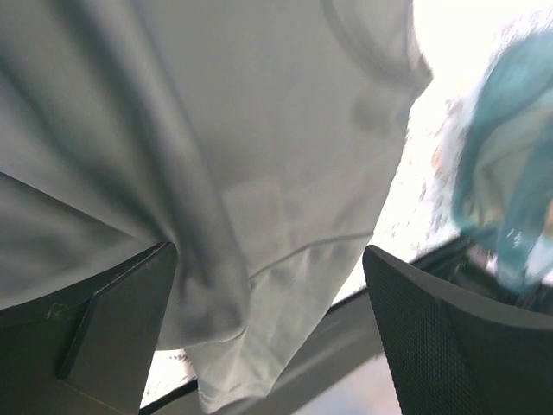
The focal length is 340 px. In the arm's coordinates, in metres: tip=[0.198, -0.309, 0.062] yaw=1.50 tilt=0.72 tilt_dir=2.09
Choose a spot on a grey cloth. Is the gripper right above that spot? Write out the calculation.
Grey cloth: at (231, 130)
Going straight down, the gripper lands at: (214, 207)
Offset right in the image ~ 0.013 m
Offset up in the image ~ 0.040 m
Image right, in the arm's axes = (cos(yaw), sin(yaw)) = (cos(1.50), sin(1.50)) = (0.071, 0.997)
Image up, in the arm's axes = (-sin(yaw), cos(yaw)) = (-0.997, 0.071)
Move = offset right * image right + offset up * image up = 0.013 * (0.071, 0.997) + 0.040 * (-0.997, 0.071) = (-0.039, 0.016) m
Goal = tip + move = (0.198, -0.309) + (-0.039, 0.016) = (0.159, -0.293) m
Distance to move = sqrt((-0.039)**2 + 0.016**2) = 0.042 m
Lined up (within 0.02 m)? 0.042 >= 0.02, so no
